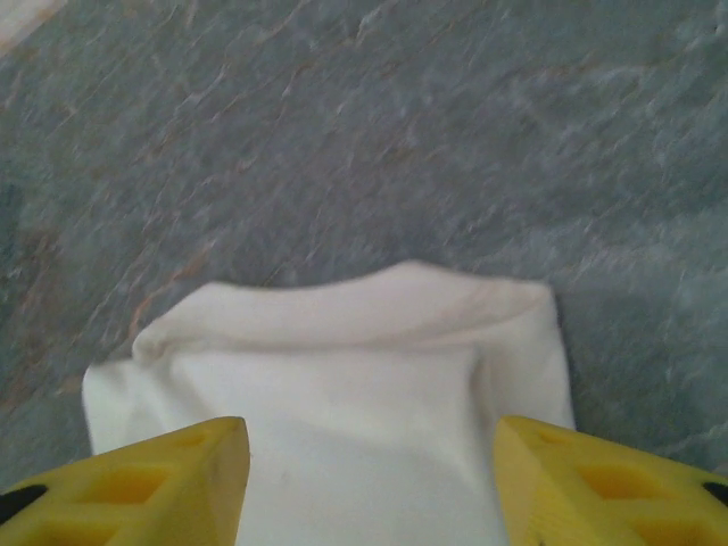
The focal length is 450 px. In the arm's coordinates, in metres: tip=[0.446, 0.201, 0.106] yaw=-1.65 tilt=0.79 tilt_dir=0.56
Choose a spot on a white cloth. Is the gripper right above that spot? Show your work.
White cloth: pixel (372, 383)
Where the gripper would land: (465, 402)
Offset right in the image ≈ -0.034 m
Offset up in the image ≈ 0.004 m
Image right, in the arm's axes = (cos(yaw), sin(yaw)) = (cos(-1.65), sin(-1.65)) = (-0.079, -0.997)
Image up, in the arm's axes = (-sin(yaw), cos(yaw)) = (0.997, -0.079)
Move = offset right × image right + offset up × image up = -0.034 × (-0.079, -0.997) + 0.004 × (0.997, -0.079) = (0.007, 0.034) m
Target = tip + move = (0.446, 0.201) + (0.007, 0.034) = (0.453, 0.235) m
Length of the move = √(0.007² + 0.034²) = 0.035 m
Lined up (within 0.02 m)? 0.035 ≥ 0.02, so no
